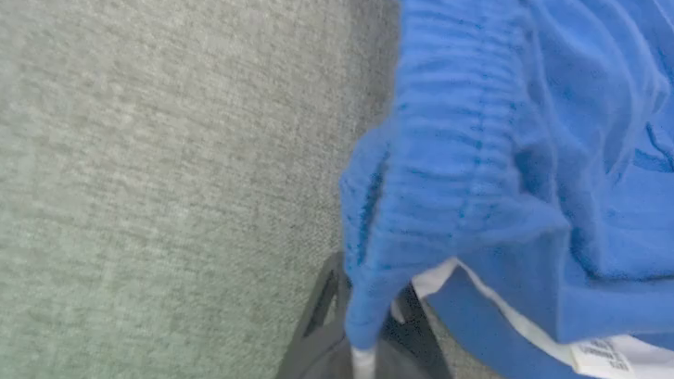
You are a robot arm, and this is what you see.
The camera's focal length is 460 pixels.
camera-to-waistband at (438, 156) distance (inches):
2.4
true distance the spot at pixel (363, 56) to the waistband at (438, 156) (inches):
3.0
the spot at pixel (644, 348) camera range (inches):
5.1
